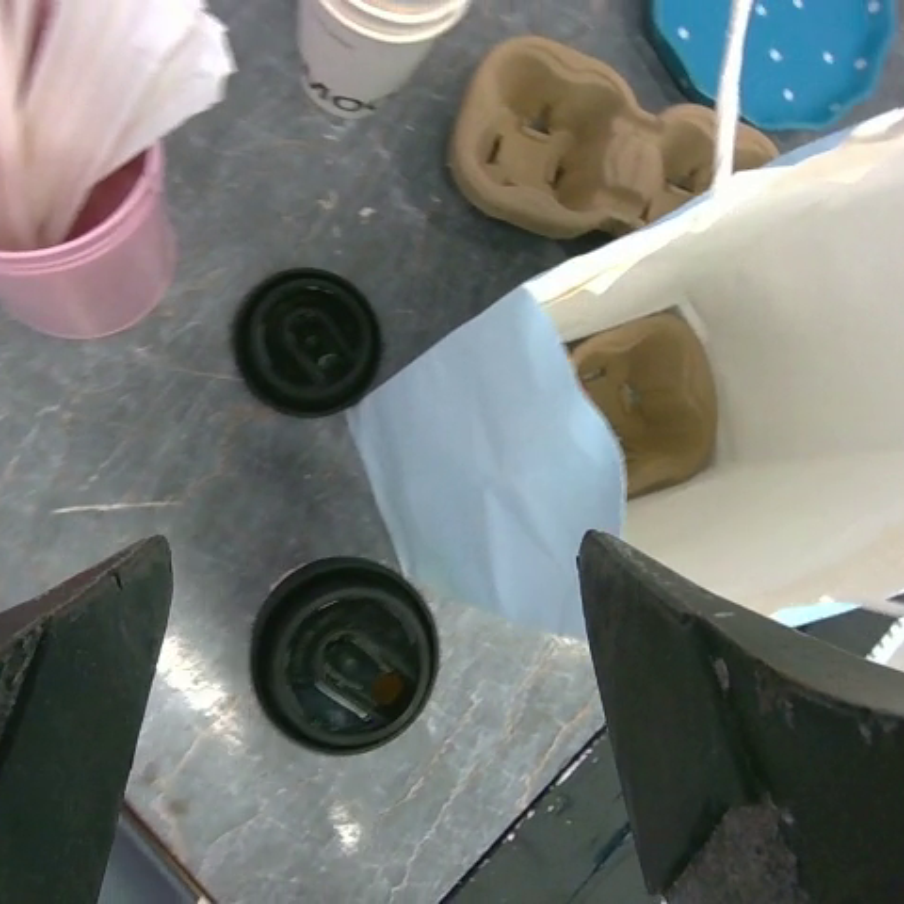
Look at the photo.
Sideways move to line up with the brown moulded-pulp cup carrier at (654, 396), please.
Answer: Right by 0.177m
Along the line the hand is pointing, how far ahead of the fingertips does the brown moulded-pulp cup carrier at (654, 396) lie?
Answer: ~0.249m
